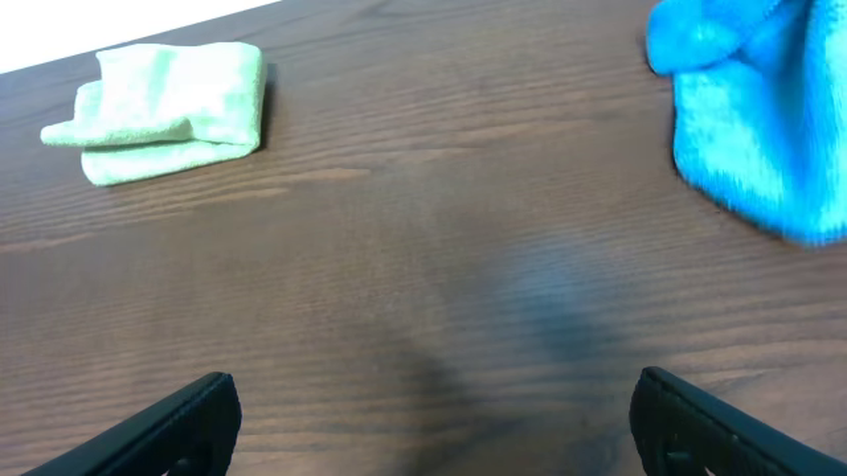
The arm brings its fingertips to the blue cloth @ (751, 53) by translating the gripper 8 inches to the right, 2 inches up and 9 inches forward.
